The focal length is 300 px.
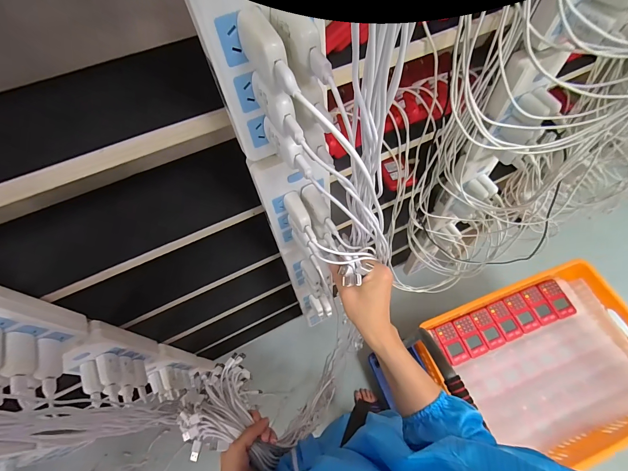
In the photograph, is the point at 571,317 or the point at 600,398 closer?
the point at 600,398

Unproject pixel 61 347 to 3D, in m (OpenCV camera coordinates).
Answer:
(-0.338, 0.150, 0.412)

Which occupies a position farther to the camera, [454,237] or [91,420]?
[454,237]

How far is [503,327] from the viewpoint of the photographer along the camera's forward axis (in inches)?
39.50

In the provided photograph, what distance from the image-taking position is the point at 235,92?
0.249m

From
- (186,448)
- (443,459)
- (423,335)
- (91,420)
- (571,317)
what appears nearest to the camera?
(443,459)

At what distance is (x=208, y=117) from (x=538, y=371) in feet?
3.888

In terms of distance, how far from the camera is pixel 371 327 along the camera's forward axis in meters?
0.388

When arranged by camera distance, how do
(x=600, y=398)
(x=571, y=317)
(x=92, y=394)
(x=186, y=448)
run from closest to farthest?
(x=92, y=394) → (x=600, y=398) → (x=571, y=317) → (x=186, y=448)

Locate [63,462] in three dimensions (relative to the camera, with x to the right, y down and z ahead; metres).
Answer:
(-0.673, 0.611, 0.827)

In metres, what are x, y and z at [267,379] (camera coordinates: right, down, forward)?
(-0.197, 0.619, 1.294)

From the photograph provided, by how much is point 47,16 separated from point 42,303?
0.320m

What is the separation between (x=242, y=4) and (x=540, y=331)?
4.057 ft

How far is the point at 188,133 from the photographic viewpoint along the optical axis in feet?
1.051

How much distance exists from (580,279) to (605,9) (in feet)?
3.191

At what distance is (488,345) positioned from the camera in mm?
992

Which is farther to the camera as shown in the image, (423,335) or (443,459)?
(423,335)

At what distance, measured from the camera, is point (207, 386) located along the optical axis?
1.826ft

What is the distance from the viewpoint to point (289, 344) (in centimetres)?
133.5

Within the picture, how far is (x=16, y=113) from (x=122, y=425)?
17.33 inches

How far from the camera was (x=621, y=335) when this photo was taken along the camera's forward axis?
93.0cm

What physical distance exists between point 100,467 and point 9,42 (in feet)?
3.564

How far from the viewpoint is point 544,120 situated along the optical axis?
0.443 metres
